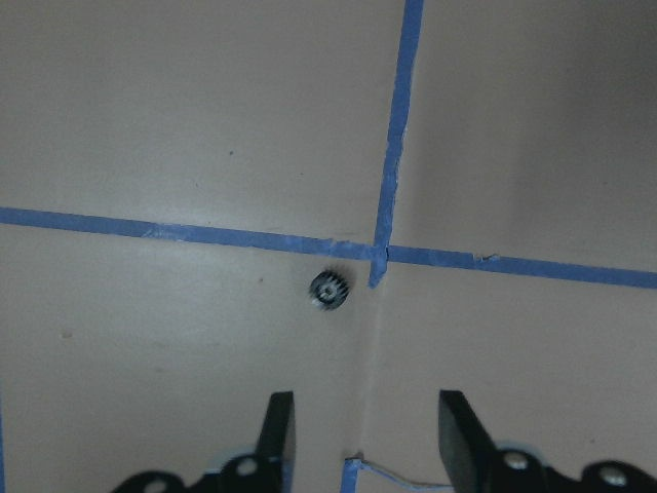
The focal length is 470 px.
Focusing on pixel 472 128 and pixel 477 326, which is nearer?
pixel 472 128

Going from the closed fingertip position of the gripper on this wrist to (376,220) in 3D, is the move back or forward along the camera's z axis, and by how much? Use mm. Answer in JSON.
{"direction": "forward", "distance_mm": 121}

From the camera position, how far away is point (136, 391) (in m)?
0.307

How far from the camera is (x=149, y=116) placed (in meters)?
0.271

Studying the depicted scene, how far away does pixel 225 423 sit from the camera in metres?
0.311

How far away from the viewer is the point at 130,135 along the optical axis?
10.76 inches

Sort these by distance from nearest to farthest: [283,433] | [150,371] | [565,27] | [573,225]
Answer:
[283,433]
[565,27]
[573,225]
[150,371]

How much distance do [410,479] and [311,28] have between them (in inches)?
11.32

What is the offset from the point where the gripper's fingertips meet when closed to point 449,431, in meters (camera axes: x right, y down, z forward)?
(0.024, -0.004, -0.017)

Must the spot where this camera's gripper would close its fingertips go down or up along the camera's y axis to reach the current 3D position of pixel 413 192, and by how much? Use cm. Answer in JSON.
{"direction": "up", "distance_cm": 9.0}

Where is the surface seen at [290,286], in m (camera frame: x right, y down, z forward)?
(-0.027, 0.026, 0.290)

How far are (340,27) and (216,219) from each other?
129 mm

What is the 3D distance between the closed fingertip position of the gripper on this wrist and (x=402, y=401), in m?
0.154

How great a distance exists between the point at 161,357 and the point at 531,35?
28.9cm

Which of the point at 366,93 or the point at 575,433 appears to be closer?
the point at 366,93

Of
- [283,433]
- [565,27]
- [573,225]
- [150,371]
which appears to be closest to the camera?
[283,433]

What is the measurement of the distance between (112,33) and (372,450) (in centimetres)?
29.7

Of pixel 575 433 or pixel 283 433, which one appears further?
pixel 575 433

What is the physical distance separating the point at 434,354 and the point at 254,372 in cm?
11.5

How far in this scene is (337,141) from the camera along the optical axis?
27.1 cm

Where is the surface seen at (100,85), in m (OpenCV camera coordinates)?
(-0.133, -0.089, 0.268)

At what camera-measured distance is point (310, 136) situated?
0.889 feet

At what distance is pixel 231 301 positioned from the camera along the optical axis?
29.3 cm

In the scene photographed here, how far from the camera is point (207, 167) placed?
276mm

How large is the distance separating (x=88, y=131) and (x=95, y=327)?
0.394ft

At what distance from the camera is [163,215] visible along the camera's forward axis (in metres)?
0.283

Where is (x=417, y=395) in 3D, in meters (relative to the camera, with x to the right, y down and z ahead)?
(0.053, 0.098, 0.303)
